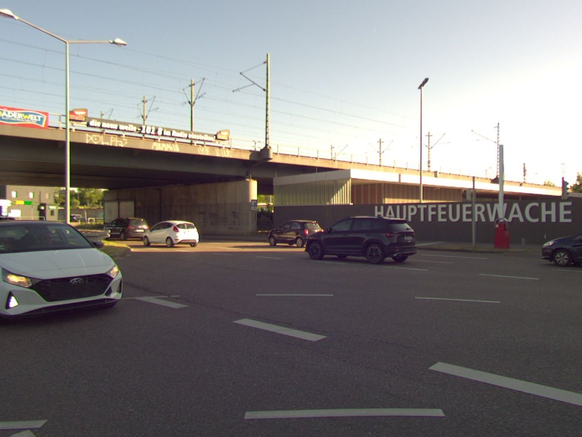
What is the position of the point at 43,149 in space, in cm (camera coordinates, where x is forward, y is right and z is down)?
(3037, -1641, -448)

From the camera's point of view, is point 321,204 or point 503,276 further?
point 321,204

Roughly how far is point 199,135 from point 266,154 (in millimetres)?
6049

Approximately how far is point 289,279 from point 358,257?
4.96 meters

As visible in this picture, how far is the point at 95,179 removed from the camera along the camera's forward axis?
1686 inches

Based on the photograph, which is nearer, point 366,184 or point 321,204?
point 321,204

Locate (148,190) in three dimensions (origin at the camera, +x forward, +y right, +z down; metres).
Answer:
(50.78, -15.92, -3.07)

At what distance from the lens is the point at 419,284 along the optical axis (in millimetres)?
9899

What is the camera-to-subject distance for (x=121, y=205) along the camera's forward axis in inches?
2147

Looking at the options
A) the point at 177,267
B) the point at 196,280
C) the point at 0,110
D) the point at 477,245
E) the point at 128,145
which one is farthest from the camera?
the point at 128,145

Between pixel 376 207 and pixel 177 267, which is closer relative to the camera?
pixel 177 267

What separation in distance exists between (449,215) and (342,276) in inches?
694

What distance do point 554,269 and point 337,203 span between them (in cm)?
2049

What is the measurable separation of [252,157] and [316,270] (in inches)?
1040

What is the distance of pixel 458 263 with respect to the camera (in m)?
15.9

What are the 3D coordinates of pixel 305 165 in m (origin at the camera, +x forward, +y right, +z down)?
(42.15, 1.44, -4.86)

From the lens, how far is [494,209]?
986 inches

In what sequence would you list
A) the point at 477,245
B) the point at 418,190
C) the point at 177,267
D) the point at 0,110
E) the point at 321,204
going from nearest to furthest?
the point at 177,267
the point at 477,245
the point at 0,110
the point at 321,204
the point at 418,190

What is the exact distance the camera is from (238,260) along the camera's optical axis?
16.9m

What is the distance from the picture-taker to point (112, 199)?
56.3 m

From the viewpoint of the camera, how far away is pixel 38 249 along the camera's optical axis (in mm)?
7612

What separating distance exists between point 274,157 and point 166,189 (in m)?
14.6

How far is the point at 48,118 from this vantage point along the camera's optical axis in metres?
28.6
